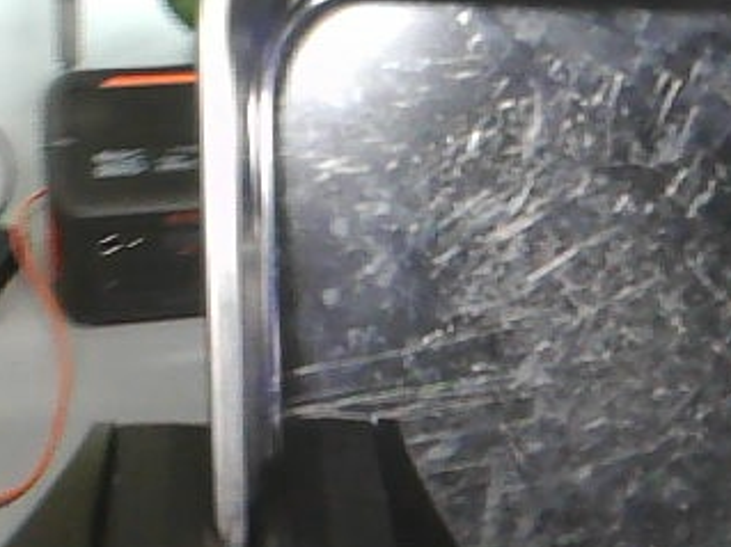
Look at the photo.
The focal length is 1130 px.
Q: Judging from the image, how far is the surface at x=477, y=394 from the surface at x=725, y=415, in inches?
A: About 1.6in apart.
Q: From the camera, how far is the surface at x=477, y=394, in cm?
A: 16.3cm or so.
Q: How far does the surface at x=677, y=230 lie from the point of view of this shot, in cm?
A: It's 17.8cm away.
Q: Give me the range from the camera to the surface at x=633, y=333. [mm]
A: About 175mm.
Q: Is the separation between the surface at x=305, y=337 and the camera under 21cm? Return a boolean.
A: true
